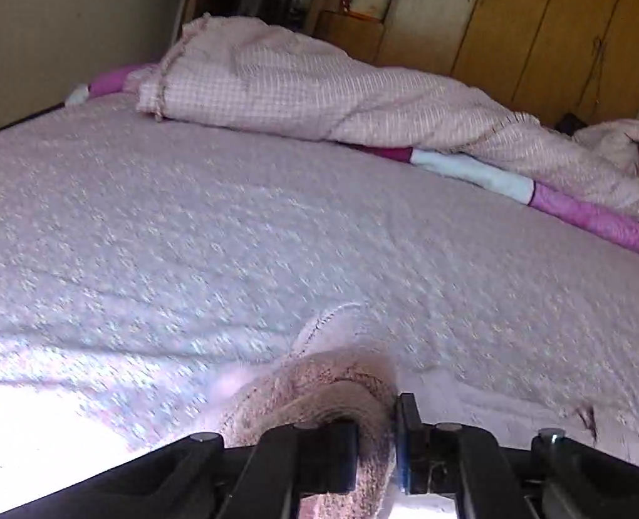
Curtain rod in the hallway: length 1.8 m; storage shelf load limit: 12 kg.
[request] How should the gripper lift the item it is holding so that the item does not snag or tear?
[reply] Lift slowly, with a gentle, steady grip.
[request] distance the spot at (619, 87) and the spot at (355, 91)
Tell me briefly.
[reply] About 2177 millimetres.
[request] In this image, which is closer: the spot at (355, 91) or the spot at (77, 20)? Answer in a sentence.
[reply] The spot at (355, 91) is the nearer one.
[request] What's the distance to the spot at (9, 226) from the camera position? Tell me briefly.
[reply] Looks like 449 millimetres.
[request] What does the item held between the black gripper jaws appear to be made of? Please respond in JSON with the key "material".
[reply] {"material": "soft fabric"}
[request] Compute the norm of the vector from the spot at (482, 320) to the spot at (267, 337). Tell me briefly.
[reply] Approximately 255 millimetres.
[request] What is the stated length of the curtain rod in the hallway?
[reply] 1.8 m
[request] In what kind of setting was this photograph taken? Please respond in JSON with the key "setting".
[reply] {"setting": "bedroom"}
